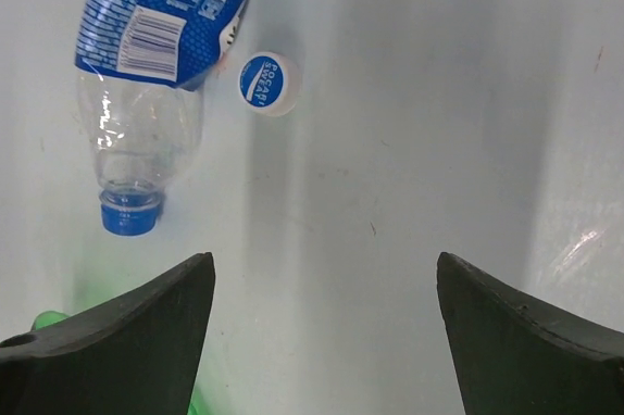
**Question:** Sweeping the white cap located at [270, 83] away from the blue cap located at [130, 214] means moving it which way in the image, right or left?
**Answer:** right

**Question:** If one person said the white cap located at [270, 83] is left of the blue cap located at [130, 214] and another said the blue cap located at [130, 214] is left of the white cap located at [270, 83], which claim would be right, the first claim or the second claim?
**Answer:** the second claim

